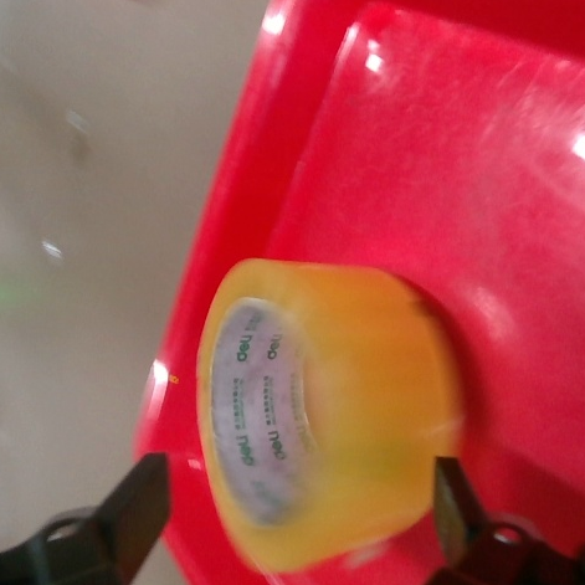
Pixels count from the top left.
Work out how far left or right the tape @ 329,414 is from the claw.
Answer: Right 0.8cm
